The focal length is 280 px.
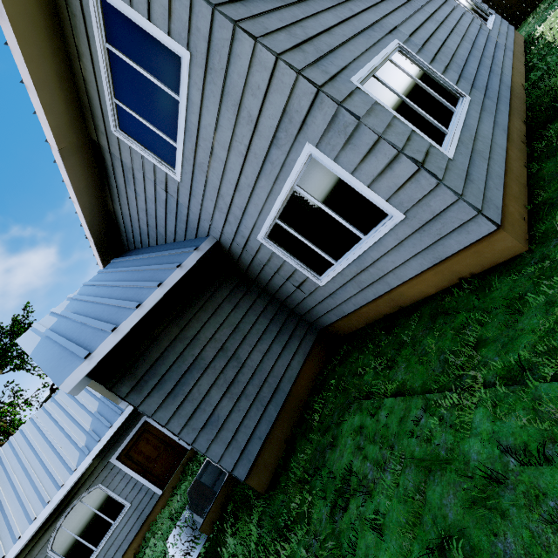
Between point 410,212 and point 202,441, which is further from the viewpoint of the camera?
point 202,441

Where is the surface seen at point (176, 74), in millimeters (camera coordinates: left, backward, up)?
(1249, -3402, 2493)

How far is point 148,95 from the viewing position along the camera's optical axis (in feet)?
12.6

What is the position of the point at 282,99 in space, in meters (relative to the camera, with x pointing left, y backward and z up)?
(-0.03, -2.94, 1.89)

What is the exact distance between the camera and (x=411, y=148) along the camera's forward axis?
284 centimetres

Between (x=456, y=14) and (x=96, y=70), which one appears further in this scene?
(x=456, y=14)

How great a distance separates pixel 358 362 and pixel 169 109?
470cm

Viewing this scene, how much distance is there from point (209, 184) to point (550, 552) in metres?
4.87

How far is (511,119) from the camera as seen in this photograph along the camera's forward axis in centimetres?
445

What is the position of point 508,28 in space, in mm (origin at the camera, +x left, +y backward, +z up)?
(-6517, -7914, 7110)

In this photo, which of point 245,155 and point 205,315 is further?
point 205,315

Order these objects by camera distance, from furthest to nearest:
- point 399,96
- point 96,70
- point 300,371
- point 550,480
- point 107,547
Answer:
point 107,547
point 300,371
point 96,70
point 399,96
point 550,480

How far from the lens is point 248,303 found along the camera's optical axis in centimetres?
562

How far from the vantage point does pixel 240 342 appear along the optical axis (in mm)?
5230

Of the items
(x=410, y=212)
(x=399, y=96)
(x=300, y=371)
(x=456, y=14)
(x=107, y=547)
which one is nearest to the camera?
(x=410, y=212)

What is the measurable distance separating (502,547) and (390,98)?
13.3 ft

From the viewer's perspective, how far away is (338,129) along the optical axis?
2.88 metres

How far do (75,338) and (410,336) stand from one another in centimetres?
528

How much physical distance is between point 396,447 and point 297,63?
3919 millimetres

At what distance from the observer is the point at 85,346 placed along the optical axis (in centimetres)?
424

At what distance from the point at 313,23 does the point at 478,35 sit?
17.9 feet

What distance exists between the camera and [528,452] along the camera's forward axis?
1.80 metres

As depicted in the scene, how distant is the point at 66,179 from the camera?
17.7ft
